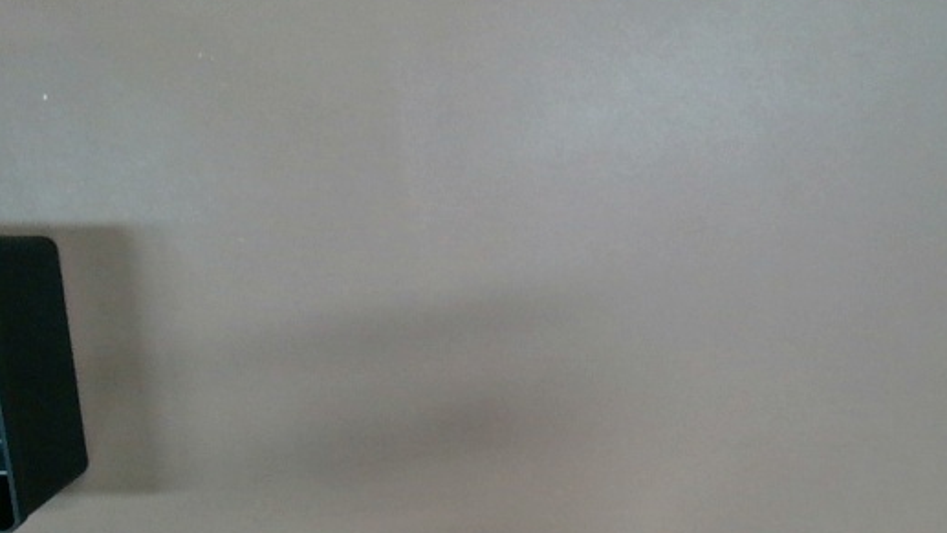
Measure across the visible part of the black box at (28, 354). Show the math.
Real size: about 22.9 cm
Edges: (28, 237), (28, 515)
Apparent size = 515 - 237 = 278 px
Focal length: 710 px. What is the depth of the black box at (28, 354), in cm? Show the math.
Distance from the camera = focal length * real size / apparent size = 710 * 22.9 / 278 = 58.5 cm
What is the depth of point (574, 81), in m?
0.59
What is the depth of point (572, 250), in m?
0.62
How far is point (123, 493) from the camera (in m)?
0.67
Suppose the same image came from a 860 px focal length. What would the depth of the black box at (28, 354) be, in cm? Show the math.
Distance from the camera = focal length * real size / apparent size = 860 * 22.9 / 278 = 70.8 cm
